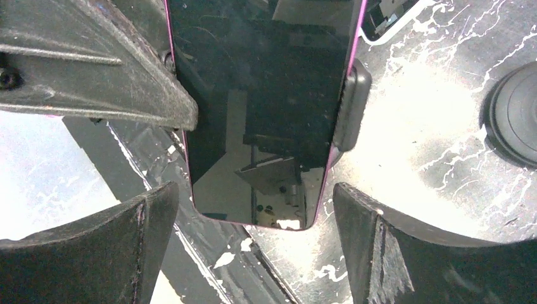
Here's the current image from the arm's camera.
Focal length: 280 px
Operator: What distance along the pointing axis separates the jaws from the phone at (263, 52)?
Robot: 1.0 centimetres
Operator: How far is the phone at (263, 52) laterally from where the fingertips are?
Robot: right: 0.6 centimetres
